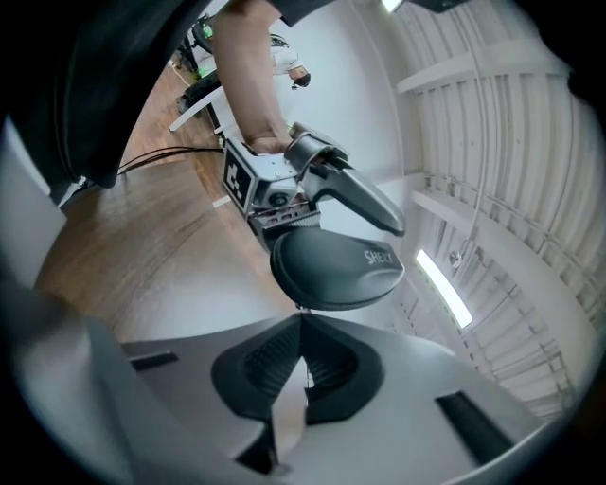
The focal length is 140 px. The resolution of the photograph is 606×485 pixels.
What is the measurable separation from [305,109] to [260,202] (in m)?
2.31

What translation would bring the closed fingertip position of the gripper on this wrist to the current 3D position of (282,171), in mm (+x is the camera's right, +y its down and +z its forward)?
(-10, -111, 8)

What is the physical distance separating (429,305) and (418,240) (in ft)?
4.44

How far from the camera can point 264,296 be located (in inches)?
23.68

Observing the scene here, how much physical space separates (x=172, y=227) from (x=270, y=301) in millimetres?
522

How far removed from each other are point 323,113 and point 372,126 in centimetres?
74.9

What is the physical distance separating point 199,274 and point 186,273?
0.04 m

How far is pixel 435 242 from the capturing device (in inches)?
79.11

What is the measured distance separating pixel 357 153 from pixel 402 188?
903 mm

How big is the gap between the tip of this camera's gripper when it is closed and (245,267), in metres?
0.47

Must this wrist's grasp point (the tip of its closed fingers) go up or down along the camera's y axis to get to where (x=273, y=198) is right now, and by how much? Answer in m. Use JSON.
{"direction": "up", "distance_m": 0.090}

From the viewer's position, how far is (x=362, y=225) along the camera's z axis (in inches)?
94.92

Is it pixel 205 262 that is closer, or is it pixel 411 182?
pixel 205 262

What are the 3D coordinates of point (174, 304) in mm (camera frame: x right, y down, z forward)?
(-262, 131, 221)

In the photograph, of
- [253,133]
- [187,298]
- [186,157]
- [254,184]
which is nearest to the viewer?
[254,184]

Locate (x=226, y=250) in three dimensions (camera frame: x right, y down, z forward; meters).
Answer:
(-0.249, 0.033, 0.440)

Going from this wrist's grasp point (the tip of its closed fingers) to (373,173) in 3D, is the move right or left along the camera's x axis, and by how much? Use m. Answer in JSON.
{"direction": "right", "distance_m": 1.140}

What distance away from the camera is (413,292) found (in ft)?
10.12

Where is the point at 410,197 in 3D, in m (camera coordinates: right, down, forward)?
(1.783, -0.710, 1.983)

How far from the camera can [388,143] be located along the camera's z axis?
5.780 ft

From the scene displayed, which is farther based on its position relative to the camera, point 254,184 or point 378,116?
point 378,116

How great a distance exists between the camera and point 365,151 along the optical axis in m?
1.86

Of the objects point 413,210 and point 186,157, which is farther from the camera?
point 413,210

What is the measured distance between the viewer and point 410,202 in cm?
202.7

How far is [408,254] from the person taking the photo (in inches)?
111.00

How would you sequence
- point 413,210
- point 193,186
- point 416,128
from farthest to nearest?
point 413,210 > point 416,128 > point 193,186

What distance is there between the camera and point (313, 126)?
171.5 centimetres
